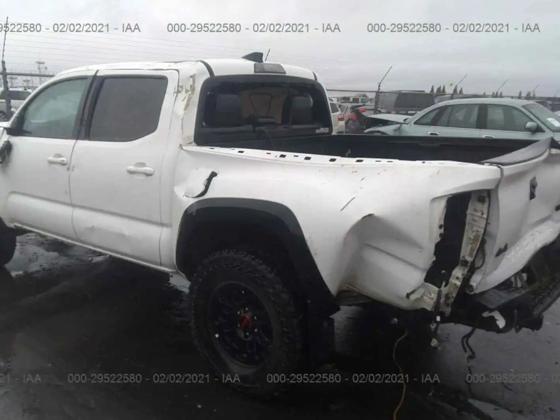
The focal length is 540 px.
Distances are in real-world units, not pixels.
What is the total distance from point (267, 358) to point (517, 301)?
136 cm

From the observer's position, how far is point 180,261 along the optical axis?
3.43 m

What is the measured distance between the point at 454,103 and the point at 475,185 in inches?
307

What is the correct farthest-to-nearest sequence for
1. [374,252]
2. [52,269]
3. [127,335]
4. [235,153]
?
[52,269] > [127,335] > [235,153] > [374,252]

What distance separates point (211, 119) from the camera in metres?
3.60

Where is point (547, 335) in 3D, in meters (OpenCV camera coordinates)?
(2.07, 0.98, 4.25)

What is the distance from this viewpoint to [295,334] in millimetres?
2915

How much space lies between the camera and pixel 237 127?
3773 millimetres

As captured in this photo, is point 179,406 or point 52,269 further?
point 52,269

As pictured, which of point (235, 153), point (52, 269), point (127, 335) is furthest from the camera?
point (52, 269)

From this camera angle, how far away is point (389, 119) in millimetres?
11880

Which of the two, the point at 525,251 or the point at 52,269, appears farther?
the point at 52,269

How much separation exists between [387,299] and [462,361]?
4.79 ft

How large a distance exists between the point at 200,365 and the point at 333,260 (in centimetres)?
150

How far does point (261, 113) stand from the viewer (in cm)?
417

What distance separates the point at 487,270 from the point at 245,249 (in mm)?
1289

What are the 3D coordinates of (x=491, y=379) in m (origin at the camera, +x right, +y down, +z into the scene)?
(1.39, 1.11, 3.57)

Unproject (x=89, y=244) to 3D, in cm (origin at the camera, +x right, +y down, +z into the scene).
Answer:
(-146, 26, 411)

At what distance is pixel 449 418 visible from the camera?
123 inches

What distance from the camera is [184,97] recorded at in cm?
349

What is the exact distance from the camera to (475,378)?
3.57 metres

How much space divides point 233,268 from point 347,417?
110 cm

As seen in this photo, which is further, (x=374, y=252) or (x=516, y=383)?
(x=516, y=383)
